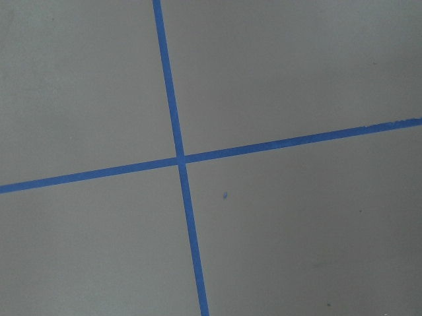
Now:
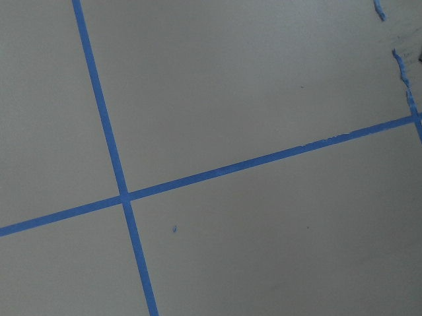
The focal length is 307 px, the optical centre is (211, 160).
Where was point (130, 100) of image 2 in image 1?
[194, 65]
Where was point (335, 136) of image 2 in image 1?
[403, 120]
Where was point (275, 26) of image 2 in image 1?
out of view
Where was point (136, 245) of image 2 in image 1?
[187, 205]
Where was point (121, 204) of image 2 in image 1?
[176, 166]
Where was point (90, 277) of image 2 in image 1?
[143, 229]
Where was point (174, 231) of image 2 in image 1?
[224, 197]
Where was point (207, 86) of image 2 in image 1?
[273, 56]
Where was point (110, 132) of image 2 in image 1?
[172, 95]
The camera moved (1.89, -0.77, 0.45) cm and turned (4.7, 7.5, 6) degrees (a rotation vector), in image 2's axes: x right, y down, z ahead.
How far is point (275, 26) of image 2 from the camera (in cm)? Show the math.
Match in image 1: out of view, so can't triangulate
Depth: about 41.9 cm
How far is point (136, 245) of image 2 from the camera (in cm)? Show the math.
Match in image 1: (187, 205)
Lens distortion: small
With the camera's turn undone = (187, 205) rotated by (-4.7, -7.5, -6) degrees = (152, 237)
Parallax in x = 152 - 136 = 16 px
Pixels from centre = 152 - 211 = -59 px
Depth = (focal length * move right - pixels from centre * move ahead) / parallax = (307 * 1.89 - (-59) * 0.45) / 16 = (580.23 - (-26.55)) / 16 = 606.78 / 16 = 37.9 cm
